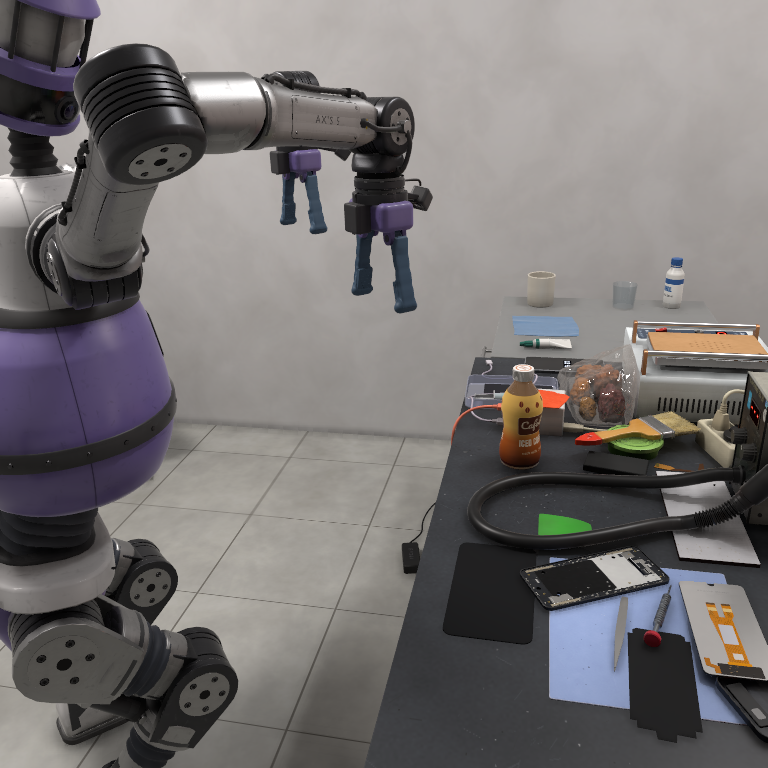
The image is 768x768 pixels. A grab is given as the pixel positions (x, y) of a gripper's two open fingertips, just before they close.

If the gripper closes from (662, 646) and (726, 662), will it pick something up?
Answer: No

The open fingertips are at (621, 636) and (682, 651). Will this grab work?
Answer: Yes

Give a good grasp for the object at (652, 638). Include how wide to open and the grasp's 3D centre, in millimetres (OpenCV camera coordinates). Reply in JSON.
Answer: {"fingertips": [[635, 636], [668, 650]], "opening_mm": 34, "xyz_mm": [276, 268, 750]}

